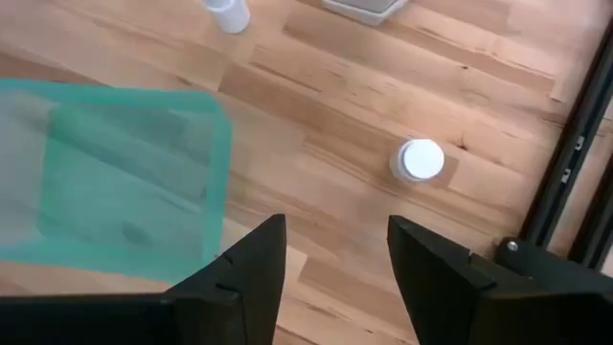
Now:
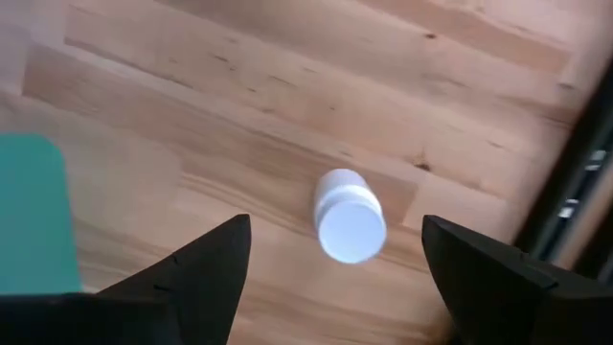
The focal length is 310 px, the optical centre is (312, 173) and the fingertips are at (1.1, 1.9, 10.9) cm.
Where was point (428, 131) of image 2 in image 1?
[465, 124]
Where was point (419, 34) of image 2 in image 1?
[457, 66]
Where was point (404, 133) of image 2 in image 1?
[449, 125]
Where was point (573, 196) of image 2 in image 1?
[567, 167]
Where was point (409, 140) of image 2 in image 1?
[453, 129]
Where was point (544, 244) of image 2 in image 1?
[551, 201]
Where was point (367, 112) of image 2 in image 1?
[425, 111]
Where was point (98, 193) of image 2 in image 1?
[248, 153]
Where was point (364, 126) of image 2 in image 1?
[423, 120]
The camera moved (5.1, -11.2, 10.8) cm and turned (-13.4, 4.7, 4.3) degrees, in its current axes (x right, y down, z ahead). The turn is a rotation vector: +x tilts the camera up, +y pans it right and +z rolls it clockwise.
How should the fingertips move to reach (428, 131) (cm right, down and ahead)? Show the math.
Match in image 1: (465, 124)
Lens distortion: small
Corrected for the turn = (465, 124) rotated by (13.4, -4.7, -4.3) degrees = (437, 38)
Disparity in y = 38 − 131 = -93 px
Pixels from centre = 38 − 173 = -135 px
Depth = (focal length × move down − pixels from centre × move ahead) ÷ disparity = (310 × (-11.2) − (-135) × 10.8) ÷ (-93) = (-3472 − (-1458)) ÷ (-93) = -2014 ÷ (-93) = 21.7 cm
Right of the camera = (x − centre x) × depth ÷ focal length = (428 − 312) × 21.7 ÷ 310 = 8.1 cm
Down from the camera = (y − centre y) × depth ÷ focal length = (131 − 173) × 21.7 ÷ 310 = -2.9 cm
Offset = (right, down, depth) − fingertips = (8.1, -2.9, 21.7) − (1.1, 1.9, 10.9) = (7.0, -4.8, 10.8) cm
Between the fingers? no
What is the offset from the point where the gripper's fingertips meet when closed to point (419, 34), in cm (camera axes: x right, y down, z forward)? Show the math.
Match in image 1: (457, 66)
Lens distortion: small
Corrected for the turn = (457, 66) rotated by (13.4, -4.7, -4.3) degrees = (431, -29)
Disparity in y = -29 − 34 = -63 px
Pixels from centre = -29 − 173 = -202 px
Depth = (focal length × move down − pixels from centre × move ahead) ÷ disparity = (310 × (-11.2) − (-202) × 10.8) ÷ (-63) = (-3472 − (-2181.6)) ÷ (-63) = -1290.4 ÷ (-63) = 20.5 cm
Right of the camera = (x − centre x) × depth ÷ focal length = (419 − 312) × 20.5 ÷ 310 = 7.1 cm
Down from the camera = (y − centre y) × depth ÷ focal length = (34 − 173) × 20.5 ÷ 310 = -9.2 cm
Offset = (right, down, depth) − fingertips = (7.1, -9.2, 20.5) − (1.1, 1.9, 10.9) = (6.0, -11.1, 9.6) cm
Between the fingers? no
